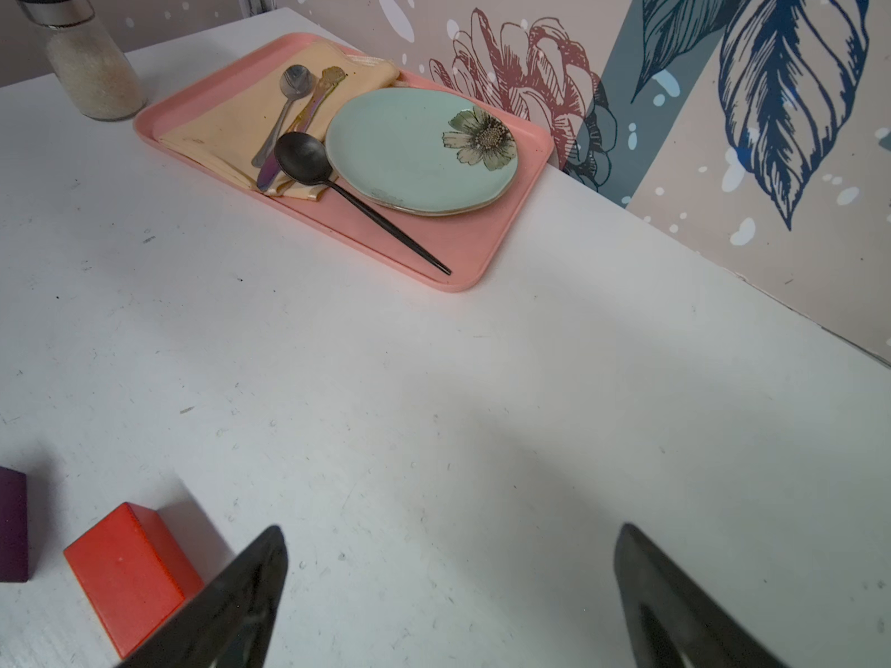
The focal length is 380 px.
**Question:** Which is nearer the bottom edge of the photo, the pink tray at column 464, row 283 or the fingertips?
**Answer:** the fingertips

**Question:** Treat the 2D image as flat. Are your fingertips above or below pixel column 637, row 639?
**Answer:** above

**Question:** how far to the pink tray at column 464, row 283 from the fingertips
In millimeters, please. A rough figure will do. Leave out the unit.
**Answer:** 242

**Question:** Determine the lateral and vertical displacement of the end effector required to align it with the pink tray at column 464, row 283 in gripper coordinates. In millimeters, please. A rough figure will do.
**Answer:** right 8 / down 22

